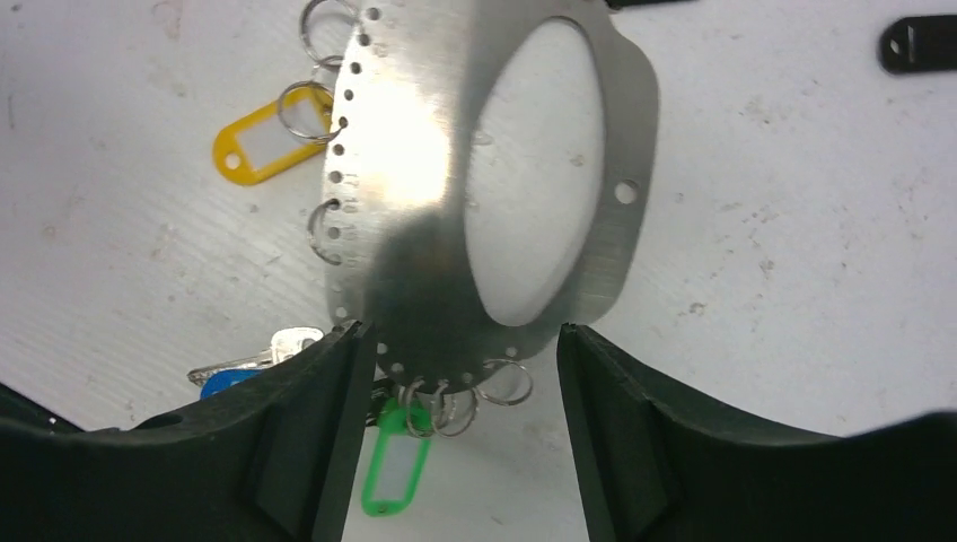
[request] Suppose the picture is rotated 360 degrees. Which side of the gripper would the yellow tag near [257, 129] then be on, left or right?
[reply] left
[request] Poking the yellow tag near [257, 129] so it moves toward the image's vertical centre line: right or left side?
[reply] left
